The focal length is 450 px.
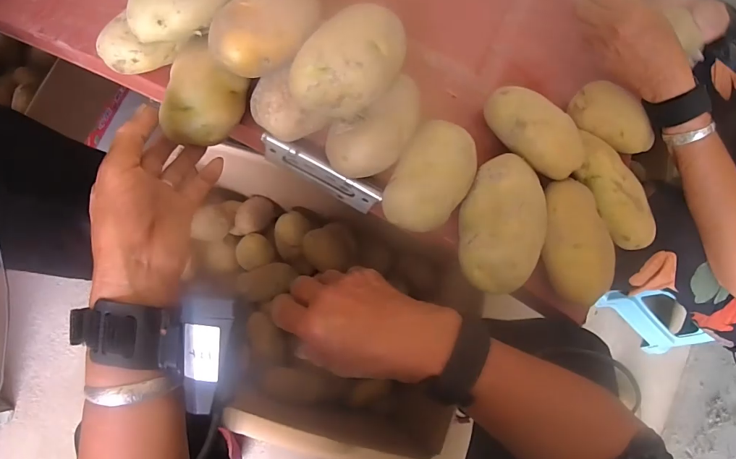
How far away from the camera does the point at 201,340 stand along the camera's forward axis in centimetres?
22.0

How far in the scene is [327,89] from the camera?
0.883 feet

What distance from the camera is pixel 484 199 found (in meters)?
0.319

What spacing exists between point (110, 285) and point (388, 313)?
6.81 inches

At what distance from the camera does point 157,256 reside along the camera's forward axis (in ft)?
0.750

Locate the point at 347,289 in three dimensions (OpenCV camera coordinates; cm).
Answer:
(-1.4, 4.2, 31.0)

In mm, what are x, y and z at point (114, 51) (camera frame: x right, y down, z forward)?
(-192, -147, 288)

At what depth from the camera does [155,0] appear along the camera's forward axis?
25.5 centimetres

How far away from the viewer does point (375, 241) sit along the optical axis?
0.656 m

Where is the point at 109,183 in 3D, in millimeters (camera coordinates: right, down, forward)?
(-142, -30, 217)

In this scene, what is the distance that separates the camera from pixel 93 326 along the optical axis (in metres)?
0.203

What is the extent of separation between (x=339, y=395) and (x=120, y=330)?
1.351 feet

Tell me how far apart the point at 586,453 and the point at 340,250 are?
38.3 centimetres

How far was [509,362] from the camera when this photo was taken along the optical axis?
27.3cm

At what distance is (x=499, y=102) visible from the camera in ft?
1.140
